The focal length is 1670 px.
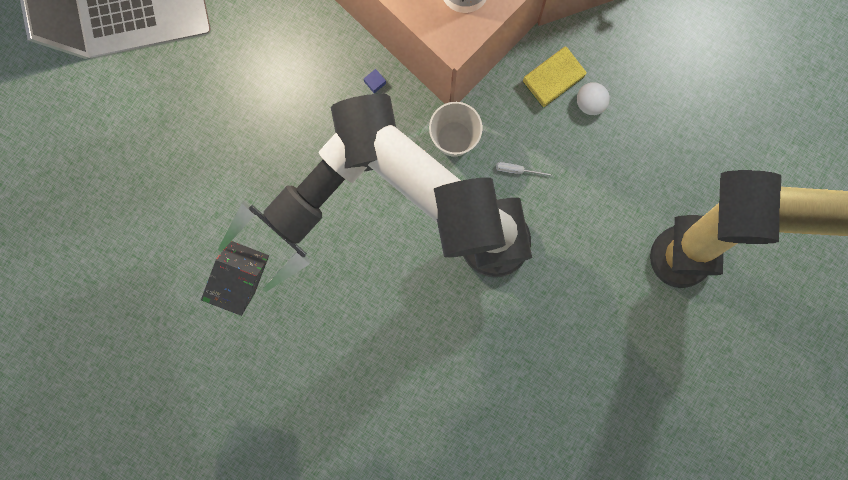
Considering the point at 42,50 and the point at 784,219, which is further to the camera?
the point at 42,50

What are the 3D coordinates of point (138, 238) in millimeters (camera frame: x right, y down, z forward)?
(-494, -3, 2885)

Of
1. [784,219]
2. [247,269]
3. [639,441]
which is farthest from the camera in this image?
[639,441]

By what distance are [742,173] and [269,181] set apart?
97.7cm

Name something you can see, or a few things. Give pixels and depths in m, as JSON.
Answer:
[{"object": "cup", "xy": [455, 128], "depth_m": 2.904}, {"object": "box", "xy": [235, 278], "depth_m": 2.485}]

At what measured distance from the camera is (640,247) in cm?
288.6

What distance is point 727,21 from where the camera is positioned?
2.931m

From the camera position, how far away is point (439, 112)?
2.818 metres

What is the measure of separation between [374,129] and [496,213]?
229mm

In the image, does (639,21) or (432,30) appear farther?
(639,21)

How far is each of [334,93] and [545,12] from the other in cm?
39.3

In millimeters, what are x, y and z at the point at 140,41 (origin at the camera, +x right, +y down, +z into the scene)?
(-495, -346, 2912)

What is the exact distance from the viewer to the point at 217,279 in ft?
8.155

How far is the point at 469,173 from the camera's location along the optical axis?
9.513ft

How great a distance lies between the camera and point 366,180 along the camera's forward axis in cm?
289.8

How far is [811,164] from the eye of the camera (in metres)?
2.903

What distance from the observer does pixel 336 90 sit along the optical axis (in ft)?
9.564

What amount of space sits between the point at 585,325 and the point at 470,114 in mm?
413
